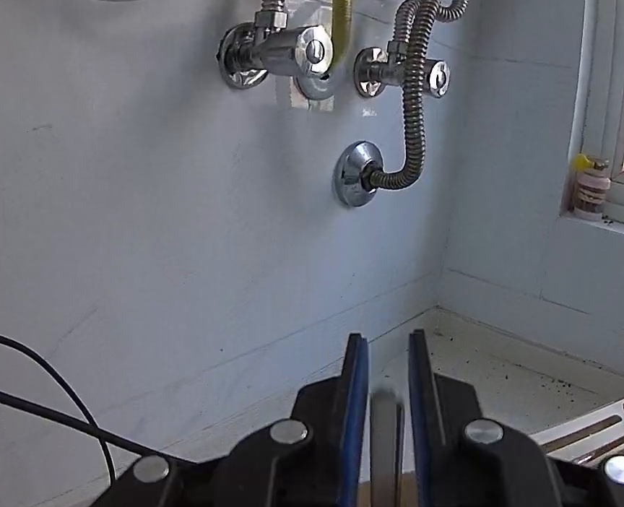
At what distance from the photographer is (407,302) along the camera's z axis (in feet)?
1.90

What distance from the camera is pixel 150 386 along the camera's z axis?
32.3cm

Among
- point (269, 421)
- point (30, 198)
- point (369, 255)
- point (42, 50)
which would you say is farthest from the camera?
point (369, 255)

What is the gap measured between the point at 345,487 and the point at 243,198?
289 mm

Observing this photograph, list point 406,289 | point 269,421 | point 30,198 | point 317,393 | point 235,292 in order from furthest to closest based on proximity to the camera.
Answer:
point 406,289 → point 269,421 → point 235,292 → point 30,198 → point 317,393

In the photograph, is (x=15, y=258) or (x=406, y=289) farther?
(x=406, y=289)

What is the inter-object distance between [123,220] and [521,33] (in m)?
0.51

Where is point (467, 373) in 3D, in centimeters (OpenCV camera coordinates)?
(19.9, 16.0, 54.0)

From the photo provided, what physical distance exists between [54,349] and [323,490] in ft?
0.85

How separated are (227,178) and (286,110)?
0.243ft

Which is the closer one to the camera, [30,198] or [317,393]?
[317,393]

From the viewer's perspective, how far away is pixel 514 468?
2.56 inches

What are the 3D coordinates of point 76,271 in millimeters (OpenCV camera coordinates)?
(-154, 12, 259)

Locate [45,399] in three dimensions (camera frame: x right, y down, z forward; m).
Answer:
(-0.191, 0.100, 0.258)

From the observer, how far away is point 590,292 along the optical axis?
480 millimetres

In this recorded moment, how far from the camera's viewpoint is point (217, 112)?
0.30 metres

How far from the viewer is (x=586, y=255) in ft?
1.56

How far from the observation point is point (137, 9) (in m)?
0.23

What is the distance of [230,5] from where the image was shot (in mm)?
274

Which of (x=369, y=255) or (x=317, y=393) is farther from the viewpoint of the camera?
(x=369, y=255)

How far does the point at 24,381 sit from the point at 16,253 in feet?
0.29

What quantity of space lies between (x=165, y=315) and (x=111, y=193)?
0.332ft

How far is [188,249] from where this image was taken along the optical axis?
319 mm
